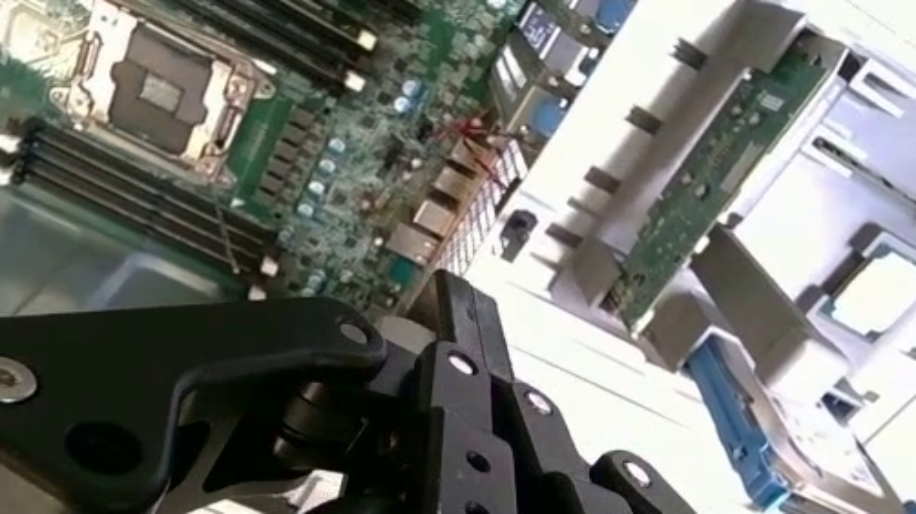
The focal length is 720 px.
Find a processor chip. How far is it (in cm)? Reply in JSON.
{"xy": [159, 88], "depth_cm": 36.7}
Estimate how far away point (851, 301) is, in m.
0.435
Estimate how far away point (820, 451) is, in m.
0.379
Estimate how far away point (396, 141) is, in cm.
38.0
